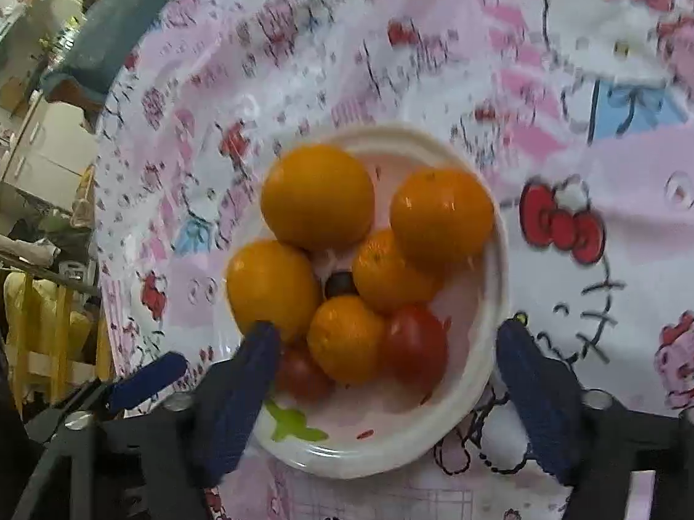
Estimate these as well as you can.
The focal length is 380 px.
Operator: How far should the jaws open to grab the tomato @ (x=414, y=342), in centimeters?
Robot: 3.1 cm.
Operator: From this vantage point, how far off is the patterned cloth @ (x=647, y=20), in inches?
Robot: 5.8 in.
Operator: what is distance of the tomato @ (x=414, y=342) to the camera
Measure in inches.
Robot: 6.2 in.
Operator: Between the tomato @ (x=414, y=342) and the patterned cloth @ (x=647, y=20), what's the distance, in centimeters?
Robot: 20.8 cm.
